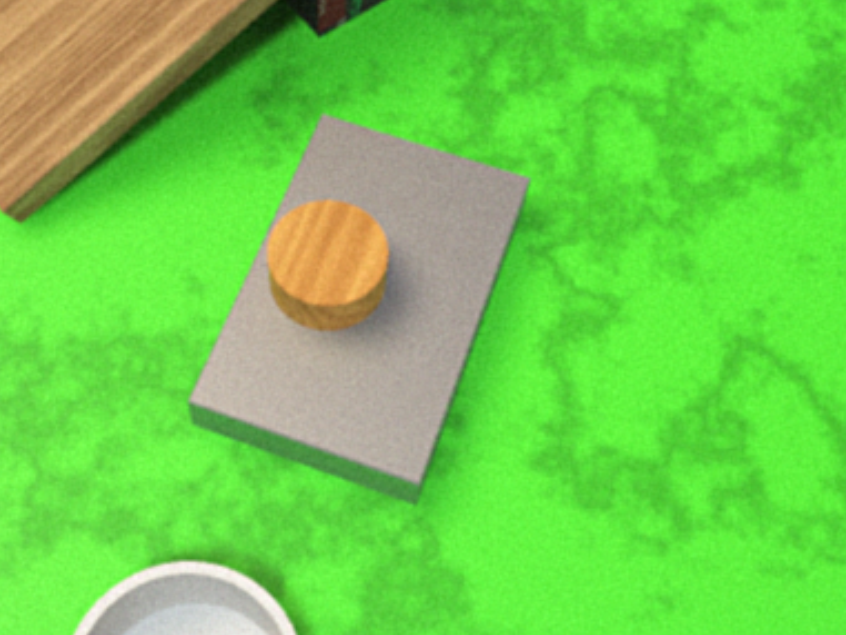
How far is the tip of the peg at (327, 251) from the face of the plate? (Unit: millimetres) 15
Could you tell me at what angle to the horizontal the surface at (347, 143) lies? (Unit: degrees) 0
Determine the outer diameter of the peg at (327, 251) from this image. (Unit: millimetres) 31
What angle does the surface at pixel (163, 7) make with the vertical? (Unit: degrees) 69
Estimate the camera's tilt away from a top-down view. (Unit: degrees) 27
